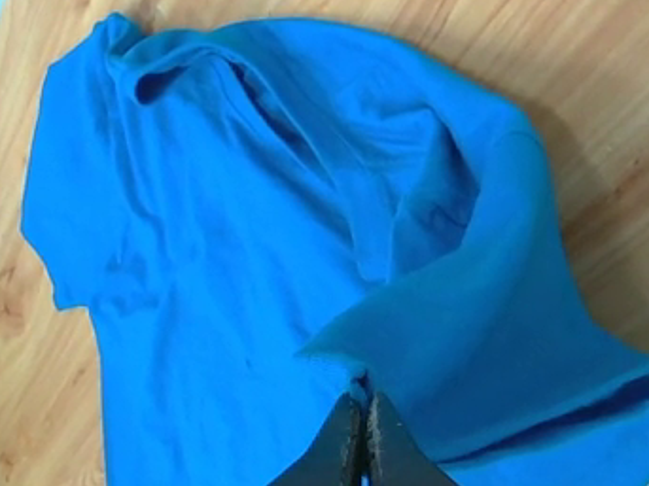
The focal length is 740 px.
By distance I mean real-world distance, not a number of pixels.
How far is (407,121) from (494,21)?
0.060 m

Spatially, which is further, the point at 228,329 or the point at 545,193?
the point at 228,329

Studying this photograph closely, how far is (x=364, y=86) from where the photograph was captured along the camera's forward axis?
0.377 meters

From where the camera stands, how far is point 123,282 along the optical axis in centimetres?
53.3

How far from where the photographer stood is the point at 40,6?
1.898 ft

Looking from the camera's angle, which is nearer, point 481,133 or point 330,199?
point 481,133

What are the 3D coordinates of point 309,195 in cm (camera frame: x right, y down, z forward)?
(-0.8, -2.5, 40.9)

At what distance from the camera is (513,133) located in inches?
12.22

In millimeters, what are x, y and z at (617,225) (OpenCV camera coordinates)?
(125, -7, 307)

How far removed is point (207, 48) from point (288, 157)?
7.7 centimetres

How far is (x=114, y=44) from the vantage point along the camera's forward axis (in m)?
0.479

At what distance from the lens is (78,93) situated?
52.4 centimetres

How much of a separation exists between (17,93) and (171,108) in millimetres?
217

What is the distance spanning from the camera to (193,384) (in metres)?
0.503

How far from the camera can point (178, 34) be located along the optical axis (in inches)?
17.70

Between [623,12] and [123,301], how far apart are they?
0.379m

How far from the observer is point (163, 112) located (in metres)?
0.470

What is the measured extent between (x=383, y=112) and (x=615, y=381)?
0.177 metres

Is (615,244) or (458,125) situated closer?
(615,244)

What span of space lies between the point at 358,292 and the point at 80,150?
262 millimetres

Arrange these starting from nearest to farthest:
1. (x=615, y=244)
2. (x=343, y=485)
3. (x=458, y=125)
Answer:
(x=343, y=485) < (x=615, y=244) < (x=458, y=125)

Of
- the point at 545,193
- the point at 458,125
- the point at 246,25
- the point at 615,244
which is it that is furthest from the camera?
the point at 246,25

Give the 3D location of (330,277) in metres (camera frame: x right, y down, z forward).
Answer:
(0.004, 0.019, 0.399)
